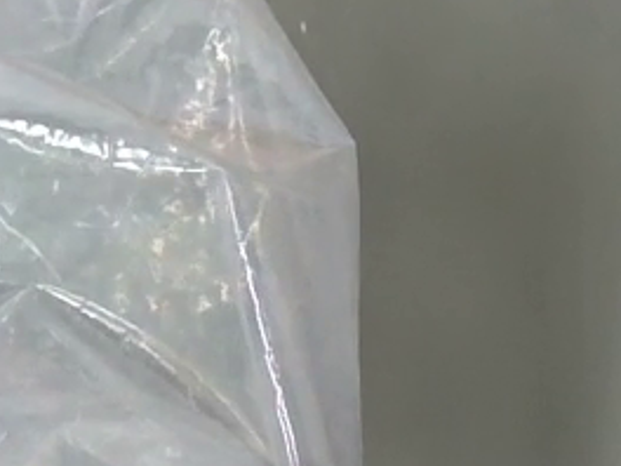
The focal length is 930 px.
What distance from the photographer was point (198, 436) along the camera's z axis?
18.6 centimetres

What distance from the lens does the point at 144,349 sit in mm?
196

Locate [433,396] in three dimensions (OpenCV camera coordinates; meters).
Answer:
(0.025, 0.033, 0.186)

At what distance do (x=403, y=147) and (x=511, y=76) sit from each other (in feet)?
0.083

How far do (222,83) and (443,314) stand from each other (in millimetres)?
70

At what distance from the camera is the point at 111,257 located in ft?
0.668

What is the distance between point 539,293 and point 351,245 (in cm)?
4.0

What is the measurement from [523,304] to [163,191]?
3.17 inches

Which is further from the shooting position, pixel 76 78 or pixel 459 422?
pixel 76 78

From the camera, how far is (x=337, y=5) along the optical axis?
0.203m

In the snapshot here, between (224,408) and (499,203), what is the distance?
69 mm

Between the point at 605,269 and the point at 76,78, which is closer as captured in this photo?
the point at 605,269

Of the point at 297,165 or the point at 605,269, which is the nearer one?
the point at 605,269

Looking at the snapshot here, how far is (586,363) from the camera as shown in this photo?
0.176 meters

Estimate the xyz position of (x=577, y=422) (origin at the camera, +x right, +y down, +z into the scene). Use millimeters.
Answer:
(52, 37, 175)

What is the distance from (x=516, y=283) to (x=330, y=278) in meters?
0.039

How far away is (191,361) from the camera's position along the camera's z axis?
0.192 m

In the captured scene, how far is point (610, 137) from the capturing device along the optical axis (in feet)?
0.590

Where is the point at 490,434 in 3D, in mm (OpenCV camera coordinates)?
(36, 40, 181)

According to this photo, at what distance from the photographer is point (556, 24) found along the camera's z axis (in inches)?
7.33

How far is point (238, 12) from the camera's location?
21.0cm
